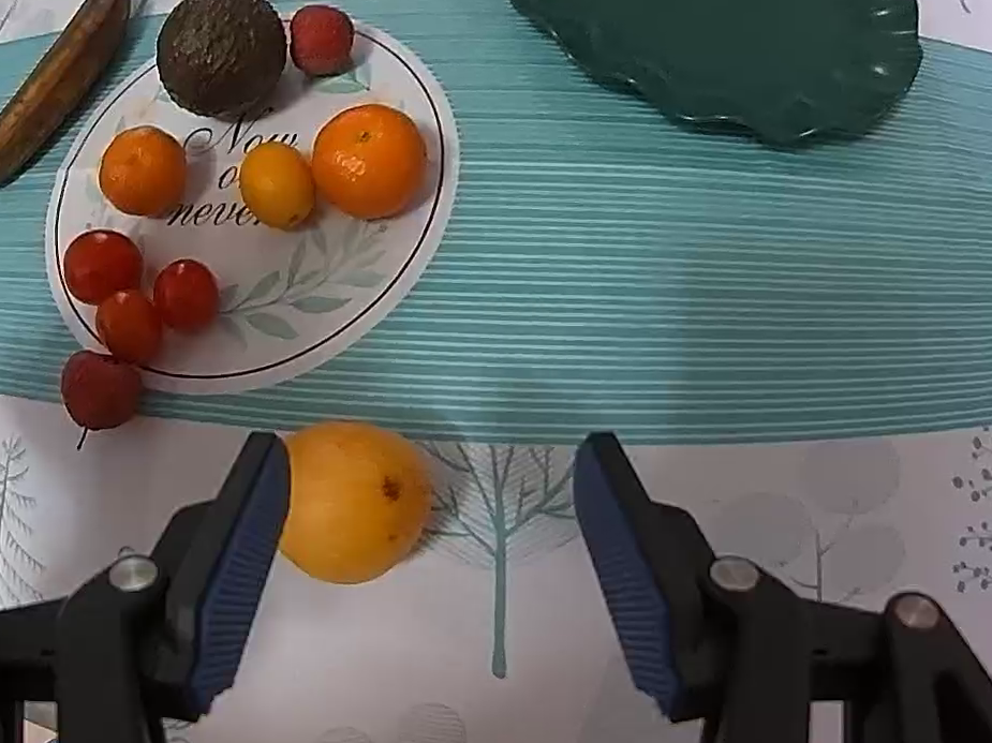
which is longer irl, the small yellow fruit @ column 277, row 183 or the dark round avocado -> the dark round avocado
Picture-wise, is the big yellow-orange fruit @ column 360, row 484 up or down from the small yellow fruit @ column 277, row 183? -> down
Which direction in the image, down or up, should the small yellow fruit @ column 277, row 183 be moved toward the dark round avocado? -> up
